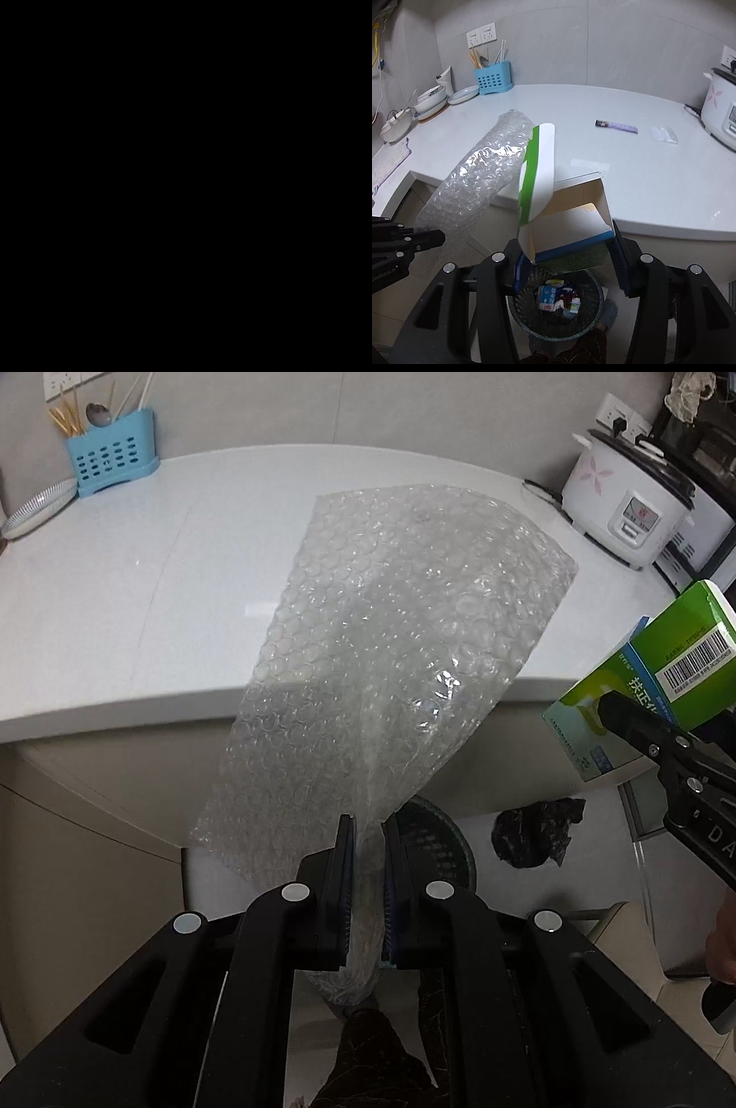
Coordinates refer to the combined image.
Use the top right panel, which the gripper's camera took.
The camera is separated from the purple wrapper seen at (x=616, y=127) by 14.7 inches.
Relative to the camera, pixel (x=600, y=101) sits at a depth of 19.3 inches.
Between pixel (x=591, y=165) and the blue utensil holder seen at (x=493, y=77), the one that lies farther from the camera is the blue utensil holder seen at (x=493, y=77).
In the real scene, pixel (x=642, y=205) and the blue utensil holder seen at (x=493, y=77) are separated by 27.6 inches, point to point.
